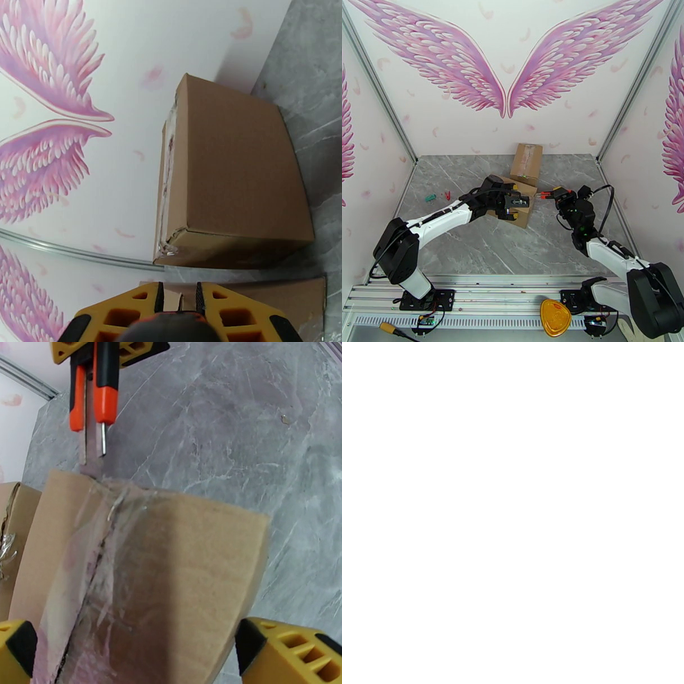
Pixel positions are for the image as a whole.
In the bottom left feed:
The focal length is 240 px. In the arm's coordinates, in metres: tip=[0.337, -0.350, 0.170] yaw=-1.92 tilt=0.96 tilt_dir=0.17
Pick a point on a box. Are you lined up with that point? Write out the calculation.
Box: at (154, 578)
Going straight down, the gripper lands at: (143, 634)
Error right in the image ≈ 0.008 m
Error up in the image ≈ 0.024 m
Image right, in the arm's axes = (cos(yaw), sin(yaw)) = (cos(-1.92), sin(-1.92)) = (-0.342, -0.940)
Image up, in the arm's axes = (-sin(yaw), cos(yaw)) = (0.940, -0.342)
Move = error right × image right + error up × image up = 0.008 × (-0.342, -0.940) + 0.024 × (0.940, -0.342) = (0.020, -0.016) m
New position = tip + move = (0.337, -0.350) + (0.020, -0.016) = (0.357, -0.366) m
Distance to move = √(0.020² + (-0.016)²) = 0.026 m
Lined up (within 0.02 m)? 0.026 ≥ 0.02, so no
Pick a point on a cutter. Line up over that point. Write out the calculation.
Cutter: at (100, 404)
Going straight down, the gripper lands at: (143, 634)
Error right in the image ≈ -0.010 m
Error up in the image ≈ 0.110 m
Image right, in the arm's axes = (cos(yaw), sin(yaw)) = (cos(-1.92), sin(-1.92)) = (-0.342, -0.940)
Image up, in the arm's axes = (-sin(yaw), cos(yaw)) = (0.940, -0.342)
Move = error right × image right + error up × image up = -0.010 × (-0.342, -0.940) + 0.110 × (0.940, -0.342) = (0.107, -0.028) m
New position = tip + move = (0.337, -0.350) + (0.107, -0.028) = (0.444, -0.378) m
Distance to move = √(0.107² + (-0.028)²) = 0.111 m
Lined up to begin with (within 0.02 m)? 0.111 ≥ 0.02, so no
